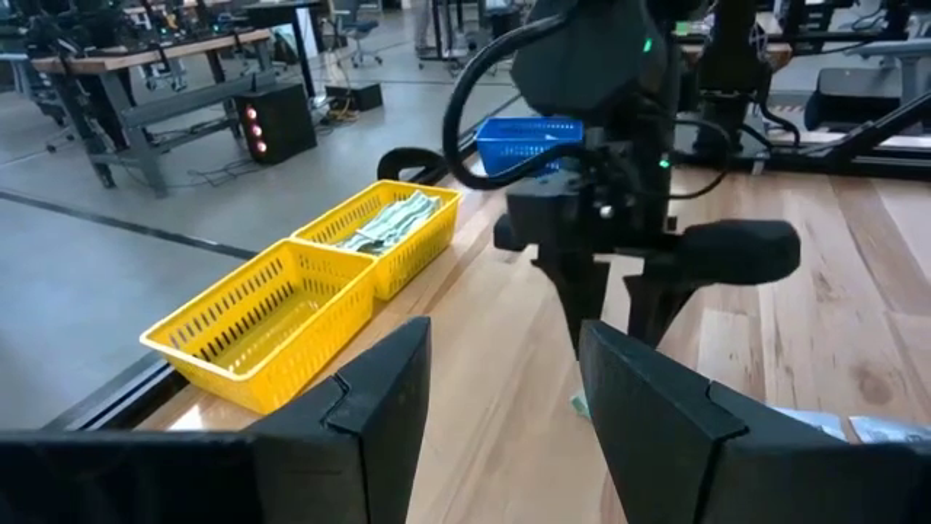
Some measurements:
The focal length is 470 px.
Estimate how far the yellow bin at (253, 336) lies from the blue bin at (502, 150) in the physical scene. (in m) Roughly 0.418 meters in a straight line.
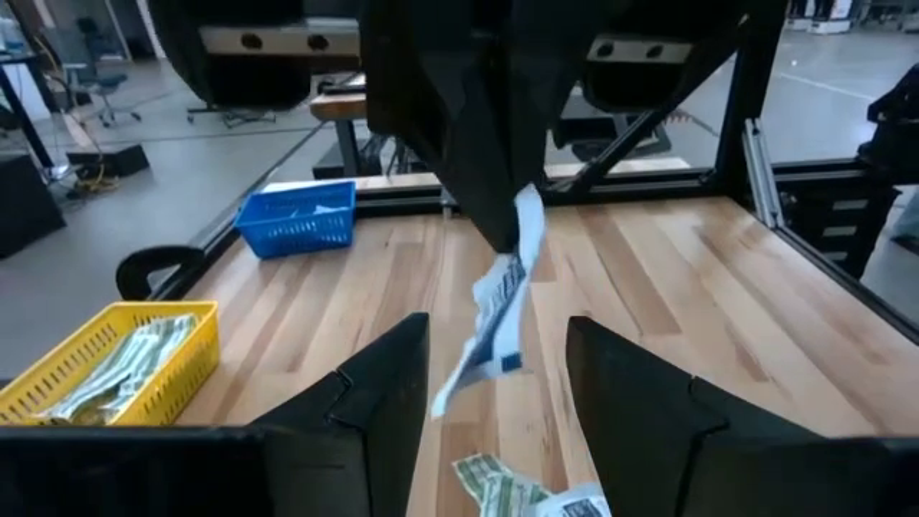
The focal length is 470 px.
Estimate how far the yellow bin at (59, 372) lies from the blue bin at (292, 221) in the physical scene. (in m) Roughly 0.286 meters in a straight line.
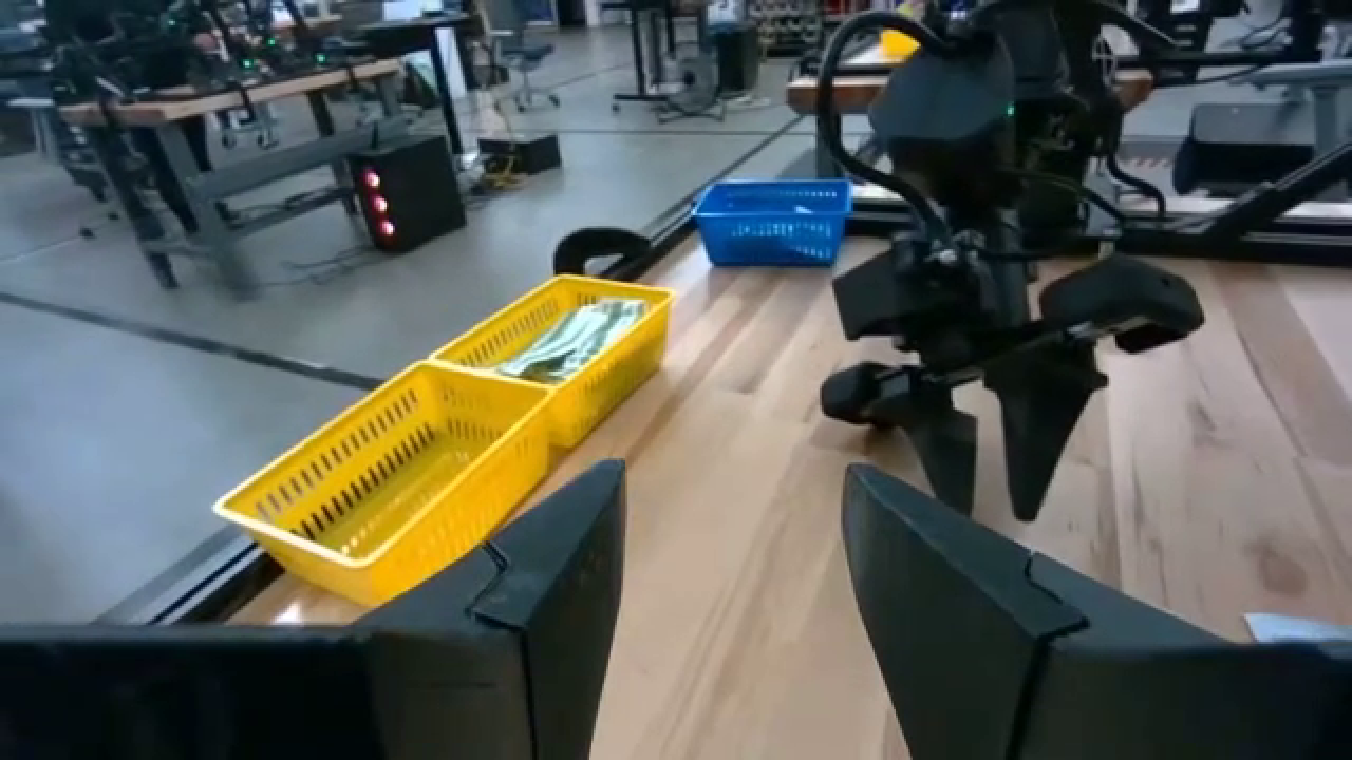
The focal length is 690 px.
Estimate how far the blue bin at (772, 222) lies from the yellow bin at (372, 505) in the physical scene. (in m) Roughly 0.439 meters in a straight line.
